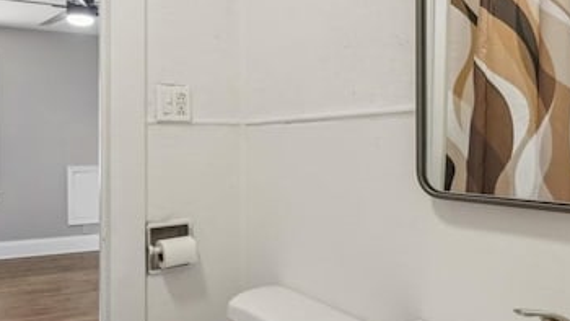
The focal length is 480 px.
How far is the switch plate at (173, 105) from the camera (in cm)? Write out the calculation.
Opposite edges: (173, 84), (173, 122)
Physical size ~ 11.1 cm
Size in pixels = 122 - 84 = 38 px
Depth = focal length * physical size / size in pixels = 480 * 11.1 / 38 = 140.2 cm
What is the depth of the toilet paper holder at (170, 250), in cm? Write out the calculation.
Opposite edges: (171, 221), (171, 268)
Physical size ~ 13.4 cm
Size in pixels = 268 - 221 = 47 px
Depth = focal length * physical size / size in pixels = 480 * 13.4 / 47 = 136.9 cm
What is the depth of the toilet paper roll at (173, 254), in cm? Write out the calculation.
Opposite edges: (154, 252), (197, 246)
Physical size ~ 11.9 cm
Size in pixels = sqrt((197 - 154)**2 + (252 - 246)**2) = 43 px
Depth = focal length * physical size / size in pixels = 480 * 11.9 / 43 = 132.8 cm
